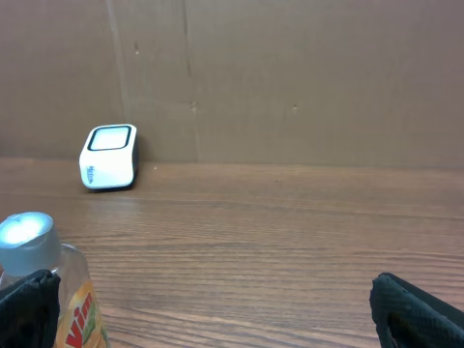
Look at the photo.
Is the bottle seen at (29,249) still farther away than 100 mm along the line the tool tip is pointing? nope
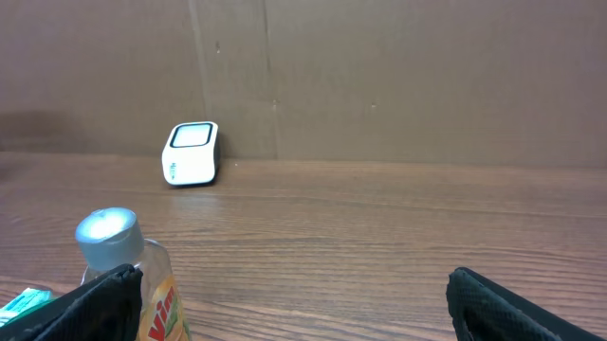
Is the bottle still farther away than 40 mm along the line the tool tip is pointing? yep
